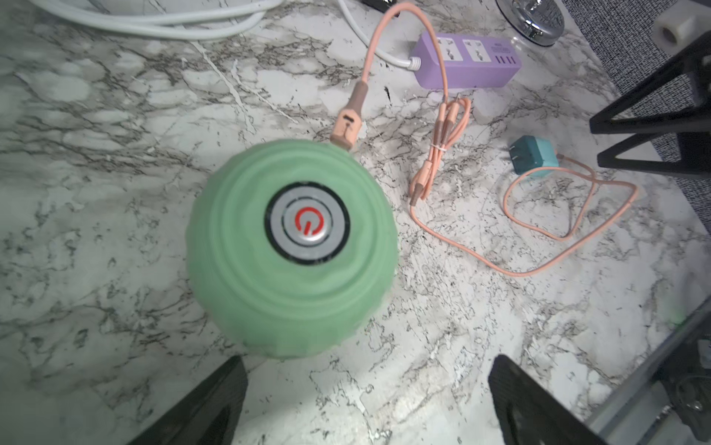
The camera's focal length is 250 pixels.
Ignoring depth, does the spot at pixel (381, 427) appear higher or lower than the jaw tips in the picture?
lower
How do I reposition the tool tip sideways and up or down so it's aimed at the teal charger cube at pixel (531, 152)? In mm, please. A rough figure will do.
right 197 mm; up 29 mm
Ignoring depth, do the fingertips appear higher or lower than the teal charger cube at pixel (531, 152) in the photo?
lower
